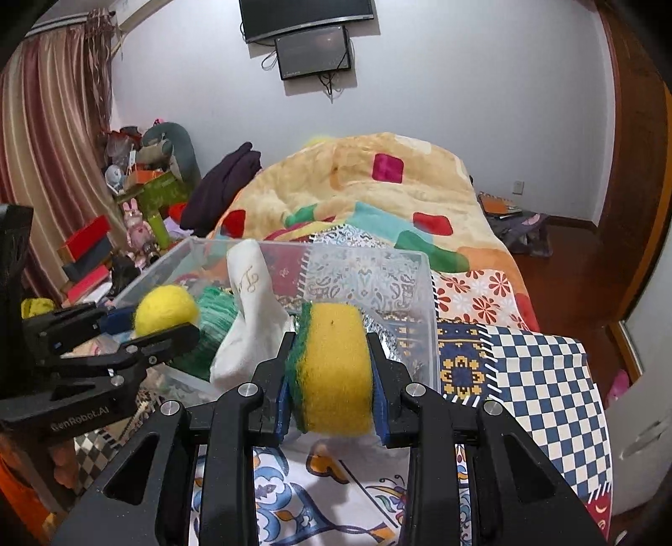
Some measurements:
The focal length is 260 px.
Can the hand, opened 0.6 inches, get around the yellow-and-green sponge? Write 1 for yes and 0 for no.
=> 0
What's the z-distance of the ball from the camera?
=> 5.5 inches.
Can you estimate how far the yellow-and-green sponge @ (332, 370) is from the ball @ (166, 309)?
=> 4.6 inches.
